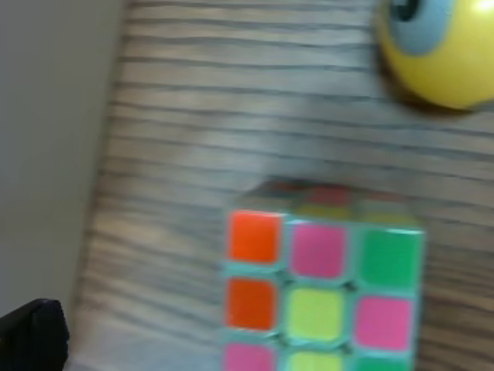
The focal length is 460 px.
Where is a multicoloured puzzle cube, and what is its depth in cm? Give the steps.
Pixel: (324, 244)
Opposite edges: (225, 286), (419, 304)
Size in the image = √((419 - 225)² + (304 - 286)²) = 195 px
Physical size ≈ 5.5 cm
Depth = focal length · physical size / size in the image = 460 · 5.5 / 195 = 13.0 cm
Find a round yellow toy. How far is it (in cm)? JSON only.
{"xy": [481, 10], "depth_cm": 11.8}
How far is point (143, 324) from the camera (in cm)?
19.9
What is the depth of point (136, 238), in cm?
19.6
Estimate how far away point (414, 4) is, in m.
0.128
